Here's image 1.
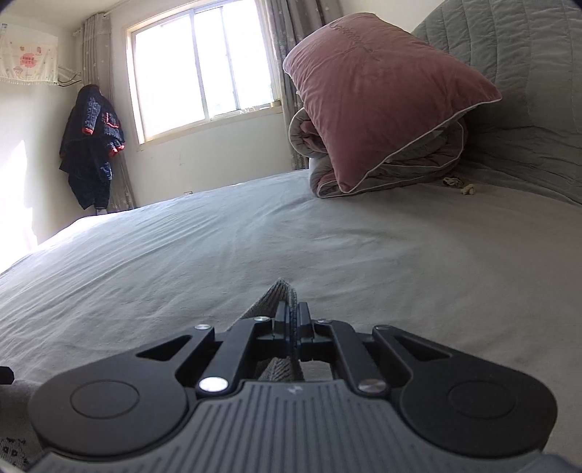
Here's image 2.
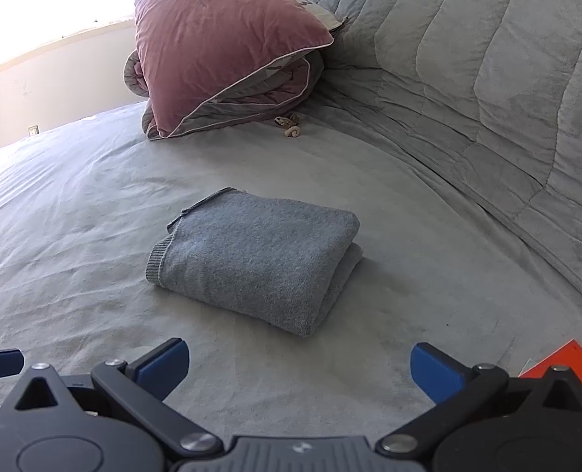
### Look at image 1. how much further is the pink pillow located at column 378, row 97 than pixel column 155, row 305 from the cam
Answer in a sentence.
Compared with pixel column 155, row 305, the pink pillow located at column 378, row 97 is farther from the lens by 12.4 centimetres.

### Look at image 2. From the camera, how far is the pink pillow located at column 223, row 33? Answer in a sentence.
From the look of it, the pink pillow located at column 223, row 33 is 56.0 centimetres from the camera.

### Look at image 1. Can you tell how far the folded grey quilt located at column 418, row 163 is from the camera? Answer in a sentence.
The folded grey quilt located at column 418, row 163 sits 63.8 centimetres from the camera.

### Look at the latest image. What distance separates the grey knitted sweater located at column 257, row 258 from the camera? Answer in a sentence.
The distance between the lens and the grey knitted sweater located at column 257, row 258 is 31.3 centimetres.

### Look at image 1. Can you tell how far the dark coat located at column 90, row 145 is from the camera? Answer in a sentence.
From the lens, the dark coat located at column 90, row 145 is about 171.6 centimetres away.

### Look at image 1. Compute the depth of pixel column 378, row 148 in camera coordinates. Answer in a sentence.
The distance between the camera and pixel column 378, row 148 comes out to 49.0 centimetres.

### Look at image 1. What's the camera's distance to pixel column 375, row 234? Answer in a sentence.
Measured from the camera, pixel column 375, row 234 is 40.1 centimetres away.

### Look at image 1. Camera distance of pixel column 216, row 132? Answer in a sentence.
Pixel column 216, row 132 is at a depth of 216.5 centimetres.

